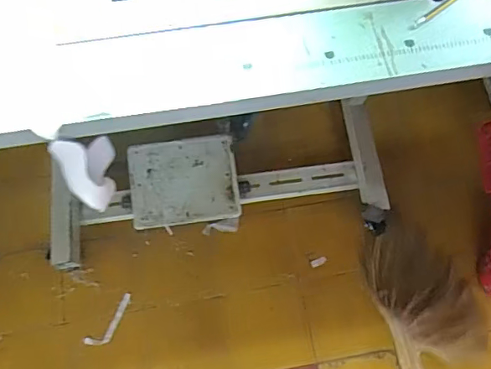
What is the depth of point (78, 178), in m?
0.61
